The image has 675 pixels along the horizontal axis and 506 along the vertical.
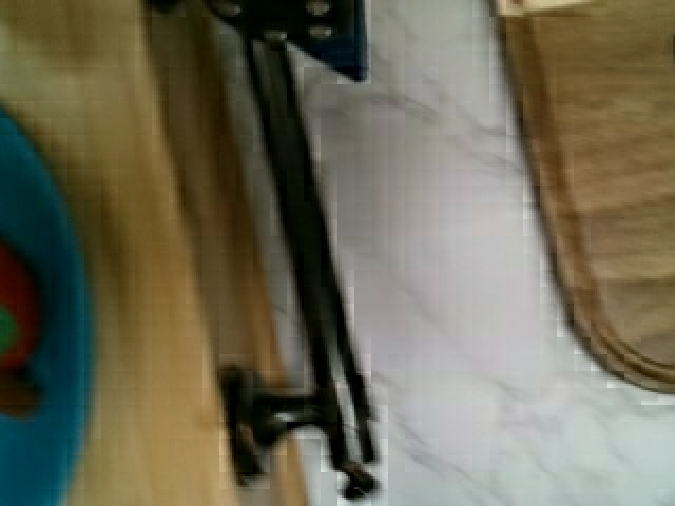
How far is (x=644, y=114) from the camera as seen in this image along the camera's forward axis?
0.35 metres

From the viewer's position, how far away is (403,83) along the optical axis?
0.39 meters

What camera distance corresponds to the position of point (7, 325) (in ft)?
0.71

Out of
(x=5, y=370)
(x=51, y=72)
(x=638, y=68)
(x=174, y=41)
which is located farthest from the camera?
(x=638, y=68)

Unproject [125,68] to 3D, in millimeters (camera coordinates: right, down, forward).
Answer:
(-85, -74, 270)

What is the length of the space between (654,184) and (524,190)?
0.07 m

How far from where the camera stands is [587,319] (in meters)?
0.34

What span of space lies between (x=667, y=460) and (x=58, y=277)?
0.32 metres

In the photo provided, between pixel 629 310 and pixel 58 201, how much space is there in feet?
0.92

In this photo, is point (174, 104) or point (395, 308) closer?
point (174, 104)

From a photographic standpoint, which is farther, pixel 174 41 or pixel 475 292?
pixel 475 292

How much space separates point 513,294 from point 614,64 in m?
0.14

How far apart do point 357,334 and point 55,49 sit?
207mm

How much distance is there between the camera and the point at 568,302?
350 mm

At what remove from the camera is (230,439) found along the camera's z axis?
0.26 metres

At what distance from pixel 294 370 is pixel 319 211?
0.12 metres

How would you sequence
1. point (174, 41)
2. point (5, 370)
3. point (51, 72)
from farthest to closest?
point (174, 41)
point (51, 72)
point (5, 370)

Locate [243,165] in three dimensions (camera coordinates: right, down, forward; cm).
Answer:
(-5.6, -5.2, 39.2)

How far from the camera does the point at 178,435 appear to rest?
0.25m

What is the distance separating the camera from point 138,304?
257 millimetres

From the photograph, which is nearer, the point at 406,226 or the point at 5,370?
the point at 5,370

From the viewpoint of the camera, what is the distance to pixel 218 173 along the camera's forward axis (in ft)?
1.14

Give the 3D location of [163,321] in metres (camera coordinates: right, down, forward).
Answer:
(-0.066, 0.026, 0.255)
